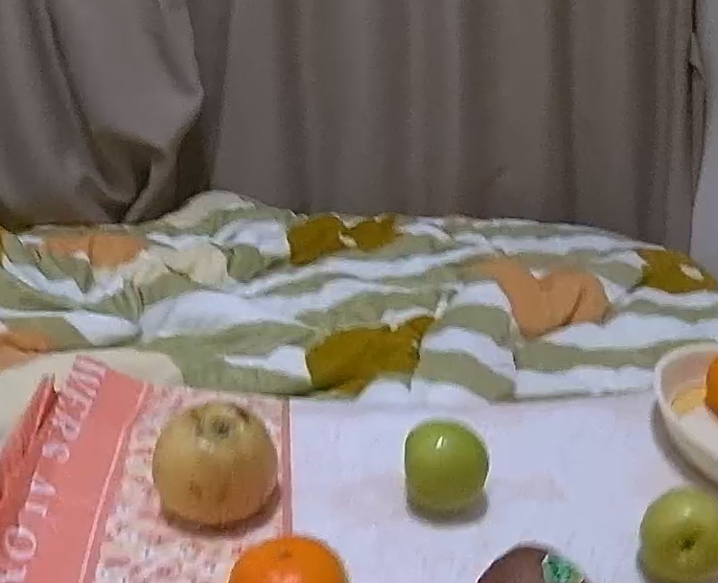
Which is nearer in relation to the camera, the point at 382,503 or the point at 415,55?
the point at 382,503

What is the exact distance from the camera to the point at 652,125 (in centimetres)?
158.5

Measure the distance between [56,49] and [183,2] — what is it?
0.904ft

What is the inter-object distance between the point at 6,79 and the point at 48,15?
0.156 m

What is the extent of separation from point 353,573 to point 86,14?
1.273m

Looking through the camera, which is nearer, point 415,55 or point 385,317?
point 385,317

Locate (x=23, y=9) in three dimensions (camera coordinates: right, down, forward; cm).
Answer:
(-64.1, -60.7, 126.2)

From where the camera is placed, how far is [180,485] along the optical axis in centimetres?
36.9

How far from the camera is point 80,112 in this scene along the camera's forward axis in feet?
4.528

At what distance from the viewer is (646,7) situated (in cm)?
147.6

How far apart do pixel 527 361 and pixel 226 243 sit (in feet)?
1.974

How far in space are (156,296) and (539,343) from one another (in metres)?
0.574

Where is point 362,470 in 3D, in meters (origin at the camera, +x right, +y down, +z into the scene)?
(0.003, 0.112, 0.441)

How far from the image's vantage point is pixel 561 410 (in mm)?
510

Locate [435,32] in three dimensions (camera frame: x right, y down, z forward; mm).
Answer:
(172, -566, 1477)

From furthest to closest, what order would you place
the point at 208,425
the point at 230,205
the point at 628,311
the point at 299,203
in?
1. the point at 299,203
2. the point at 230,205
3. the point at 628,311
4. the point at 208,425

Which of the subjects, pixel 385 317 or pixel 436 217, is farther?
pixel 436 217

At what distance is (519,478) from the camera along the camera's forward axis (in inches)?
17.18

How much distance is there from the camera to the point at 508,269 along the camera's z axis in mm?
1123

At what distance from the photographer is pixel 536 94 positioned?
1560mm

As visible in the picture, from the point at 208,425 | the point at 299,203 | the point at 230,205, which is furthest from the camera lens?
the point at 299,203

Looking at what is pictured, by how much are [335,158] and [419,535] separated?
130.4 cm

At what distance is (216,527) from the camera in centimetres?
38.6
